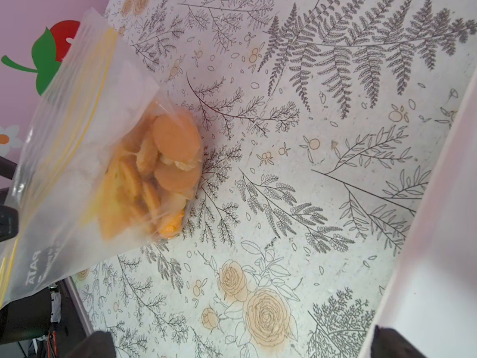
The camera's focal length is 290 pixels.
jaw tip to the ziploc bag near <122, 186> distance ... 7 in
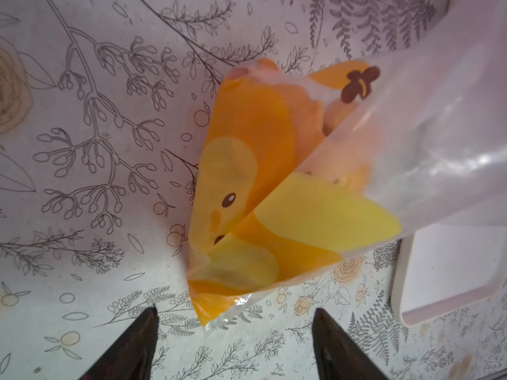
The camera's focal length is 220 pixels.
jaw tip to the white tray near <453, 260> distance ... 13 in
